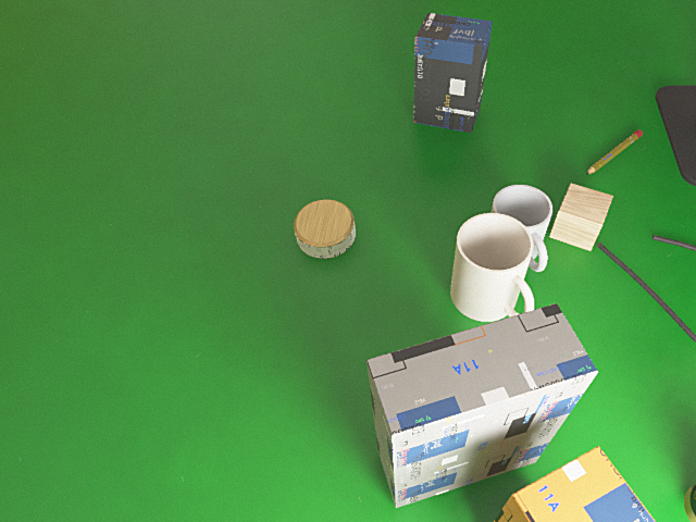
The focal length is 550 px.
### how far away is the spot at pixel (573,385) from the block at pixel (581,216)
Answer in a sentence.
A string stretched from the block at pixel (581,216) to the spot at pixel (573,385) would measure 14.1 inches.

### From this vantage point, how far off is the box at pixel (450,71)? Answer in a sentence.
The camera is separated from the box at pixel (450,71) by 32.1 inches.

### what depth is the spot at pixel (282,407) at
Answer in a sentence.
From where the picture was taken, the spot at pixel (282,407) is about 25.7 inches away.

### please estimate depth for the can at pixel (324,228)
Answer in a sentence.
The image puts the can at pixel (324,228) at a depth of 29.9 inches.

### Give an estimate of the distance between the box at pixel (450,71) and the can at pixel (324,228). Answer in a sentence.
A straight line from the box at pixel (450,71) to the can at pixel (324,228) would be 12.0 inches long.

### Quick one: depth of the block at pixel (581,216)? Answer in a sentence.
The block at pixel (581,216) is at a depth of 27.9 inches.

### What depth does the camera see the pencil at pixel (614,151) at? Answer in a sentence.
The pencil at pixel (614,151) lies at roughly 32.7 inches from the camera.

